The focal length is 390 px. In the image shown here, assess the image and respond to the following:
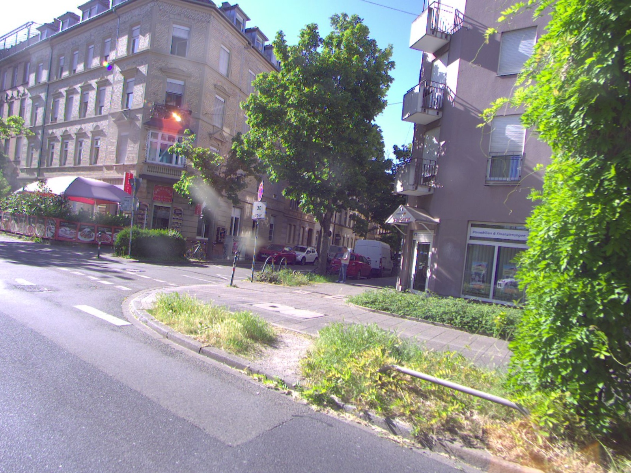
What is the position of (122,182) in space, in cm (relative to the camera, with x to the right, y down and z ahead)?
(-1283, -345, 2533)

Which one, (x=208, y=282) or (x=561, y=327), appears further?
(x=208, y=282)

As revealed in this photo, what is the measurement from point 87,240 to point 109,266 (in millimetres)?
7810

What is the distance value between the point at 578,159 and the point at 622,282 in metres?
1.13

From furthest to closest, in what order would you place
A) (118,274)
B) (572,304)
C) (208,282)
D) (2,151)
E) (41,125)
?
(2,151) > (41,125) > (208,282) > (118,274) > (572,304)

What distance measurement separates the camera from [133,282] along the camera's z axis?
10356mm

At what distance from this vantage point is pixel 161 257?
1767cm

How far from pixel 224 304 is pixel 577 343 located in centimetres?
627

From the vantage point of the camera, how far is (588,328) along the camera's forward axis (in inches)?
143

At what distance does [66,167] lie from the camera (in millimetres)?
29927

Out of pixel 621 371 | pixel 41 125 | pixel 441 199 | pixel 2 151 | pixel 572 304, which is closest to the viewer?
pixel 621 371

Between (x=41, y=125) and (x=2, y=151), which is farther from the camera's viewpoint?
(x=2, y=151)

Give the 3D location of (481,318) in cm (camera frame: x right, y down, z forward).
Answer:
(342, 164, 820)

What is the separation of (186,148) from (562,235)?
2052 centimetres

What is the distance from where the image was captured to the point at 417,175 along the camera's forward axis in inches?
640

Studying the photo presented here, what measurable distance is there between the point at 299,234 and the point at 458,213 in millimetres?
28871

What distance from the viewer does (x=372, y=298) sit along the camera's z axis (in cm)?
977

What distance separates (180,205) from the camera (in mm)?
25441

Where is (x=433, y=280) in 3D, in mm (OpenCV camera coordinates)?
(4296, 1576, 14470)

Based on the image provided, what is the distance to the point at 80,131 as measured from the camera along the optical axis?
96.2 ft

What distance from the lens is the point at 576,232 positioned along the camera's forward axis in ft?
12.1

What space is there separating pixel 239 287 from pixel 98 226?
1237 cm

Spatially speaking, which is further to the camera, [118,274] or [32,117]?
[32,117]
